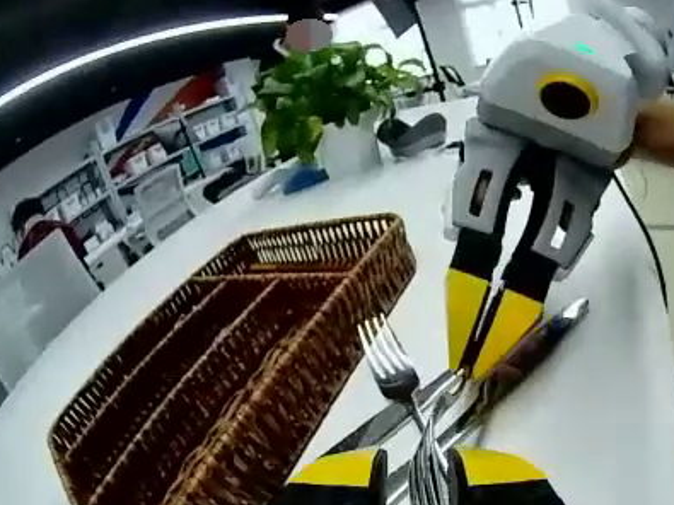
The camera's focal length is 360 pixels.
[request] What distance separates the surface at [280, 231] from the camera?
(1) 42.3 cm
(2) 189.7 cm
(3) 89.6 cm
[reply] (1)
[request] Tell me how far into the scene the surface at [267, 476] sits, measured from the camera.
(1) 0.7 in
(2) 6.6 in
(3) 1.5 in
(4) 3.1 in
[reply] (2)
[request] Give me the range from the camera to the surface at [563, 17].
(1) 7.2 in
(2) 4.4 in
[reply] (2)
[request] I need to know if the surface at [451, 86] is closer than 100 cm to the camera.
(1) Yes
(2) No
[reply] (2)
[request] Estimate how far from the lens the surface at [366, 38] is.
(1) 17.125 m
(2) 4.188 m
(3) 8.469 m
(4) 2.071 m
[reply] (2)
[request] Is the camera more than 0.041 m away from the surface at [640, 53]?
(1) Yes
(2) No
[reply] (1)
